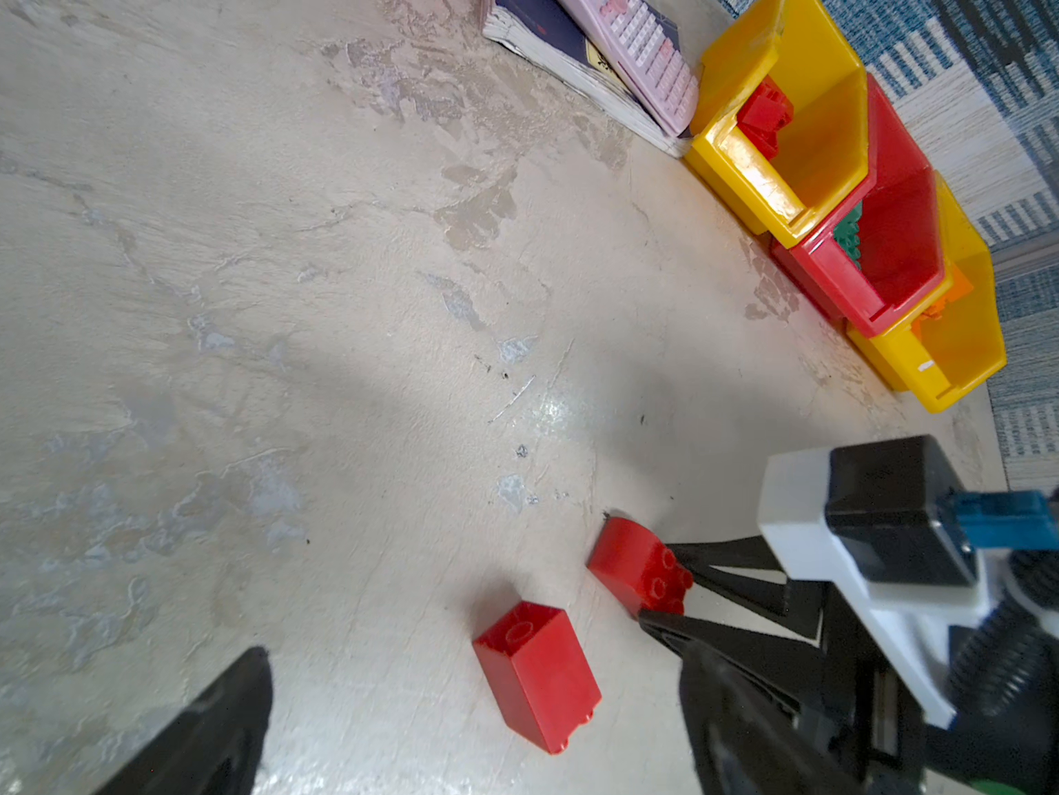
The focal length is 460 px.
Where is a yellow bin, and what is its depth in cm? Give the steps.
Location: (811, 165)
Endpoints: (716, 42), (852, 189)
Span in pixels = √((852 - 716)² + (189 - 42)²) = 200 px
Physical span ≈ 16.4 cm
Depth = focal length × physical span / span in pixels = 460 × 16.4 / 200 = 37.7 cm
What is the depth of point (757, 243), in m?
0.403
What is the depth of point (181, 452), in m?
0.167
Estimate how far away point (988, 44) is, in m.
0.506
